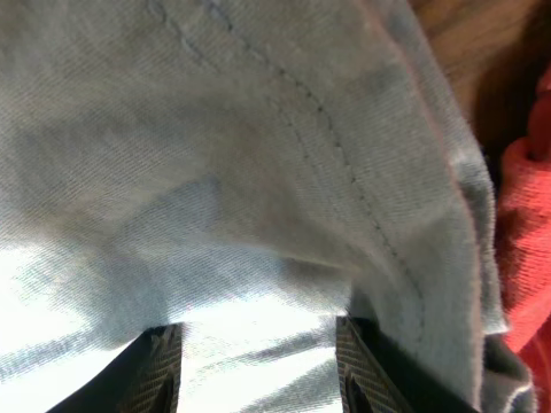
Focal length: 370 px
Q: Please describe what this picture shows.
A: The picture shows a close view of stitched fabric in front of two dark gripper fingers, with another piece of fabric and a wooden surface partly visible at the right.
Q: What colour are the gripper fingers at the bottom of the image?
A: The gripper fingers are black.
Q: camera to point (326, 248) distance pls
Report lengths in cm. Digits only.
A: 7.7
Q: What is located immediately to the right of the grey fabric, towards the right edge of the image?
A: A red textured fabric.
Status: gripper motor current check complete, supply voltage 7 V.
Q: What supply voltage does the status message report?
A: The reported supply voltage is 7 V.
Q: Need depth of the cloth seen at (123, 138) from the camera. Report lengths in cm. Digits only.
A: 6.5
